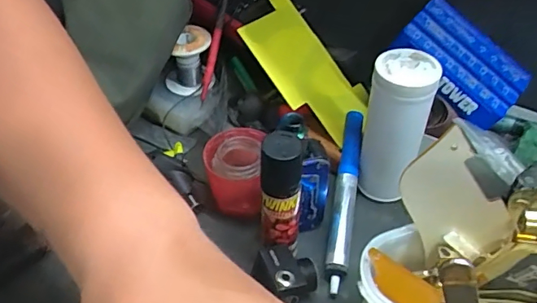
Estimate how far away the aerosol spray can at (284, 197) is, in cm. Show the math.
Edges: (283, 130), (276, 244)
Real size ≈ 8.4 cm
Size in pixels = sqrt((283 - 276)^2 + (244 - 130)^2) = 114 px
Focal length ≈ 490 px
Distance from the camera = focal length * real size / size in pixels = 490 * 8.4 / 114 = 36.1 cm
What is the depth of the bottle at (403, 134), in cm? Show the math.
Edges: (414, 48), (369, 198)
Real size ≈ 13.2 cm
Size in pixels = sqrt((414 - 369)^2 + (198 - 48)^2) = 157 px
Distance from the camera = focal length * real size / size in pixels = 490 * 13.2 / 157 = 41.2 cm
